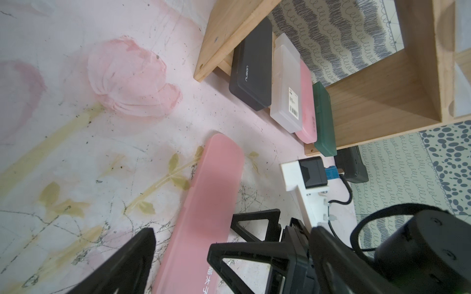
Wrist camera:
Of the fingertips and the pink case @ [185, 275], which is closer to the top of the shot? The fingertips.
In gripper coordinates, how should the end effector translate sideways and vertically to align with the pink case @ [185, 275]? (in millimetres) Left: 55 millimetres / down: 131 millimetres.
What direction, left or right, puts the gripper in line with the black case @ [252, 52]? Right.
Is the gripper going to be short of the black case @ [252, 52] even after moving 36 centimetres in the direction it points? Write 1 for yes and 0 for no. 0
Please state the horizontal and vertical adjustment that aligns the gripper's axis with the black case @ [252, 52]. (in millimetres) Right: 32 millimetres / up: 90 millimetres.
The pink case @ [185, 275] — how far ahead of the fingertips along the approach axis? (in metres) 0.046 metres.
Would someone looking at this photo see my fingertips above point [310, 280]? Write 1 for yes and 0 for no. 1.
